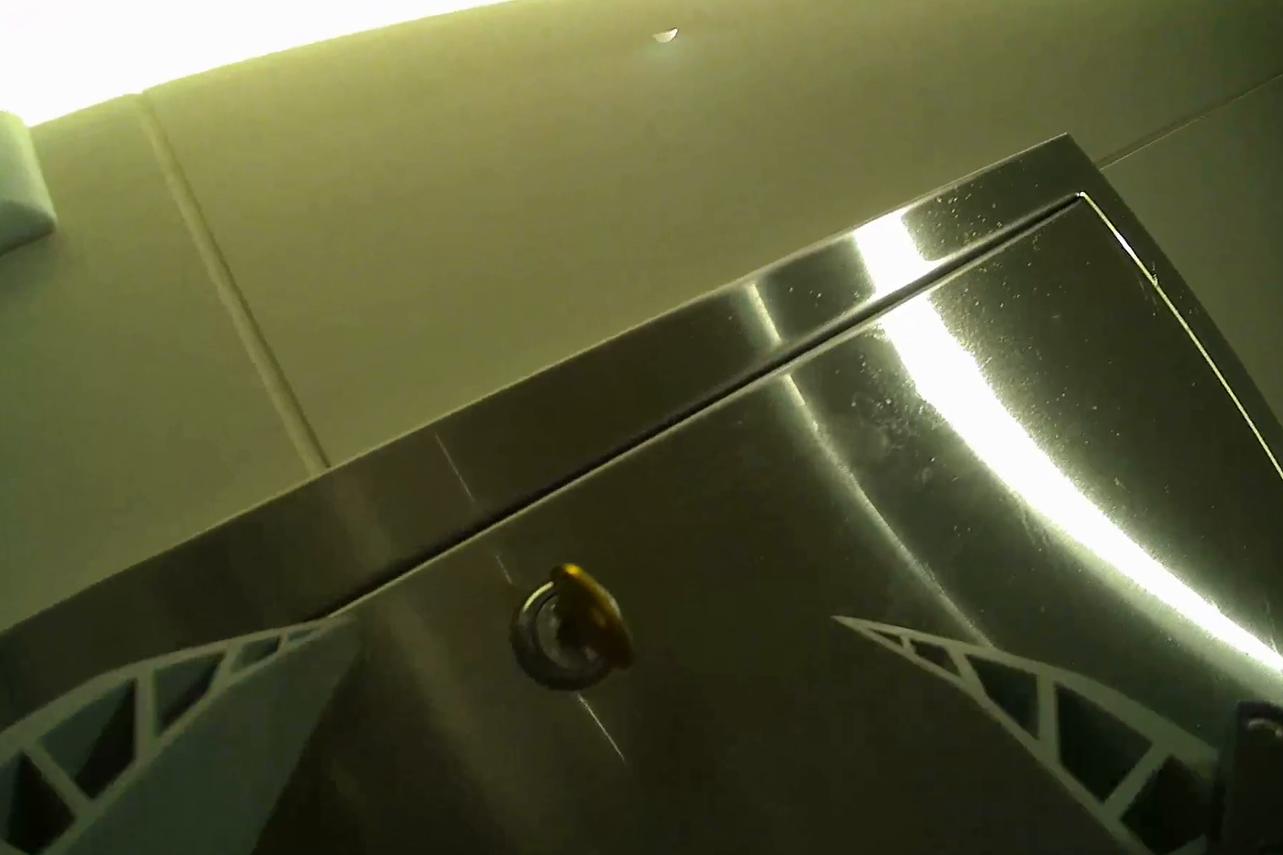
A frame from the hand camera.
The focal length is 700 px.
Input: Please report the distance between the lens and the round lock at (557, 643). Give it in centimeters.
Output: 13.9 cm
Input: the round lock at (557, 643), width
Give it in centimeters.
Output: 2.3 cm
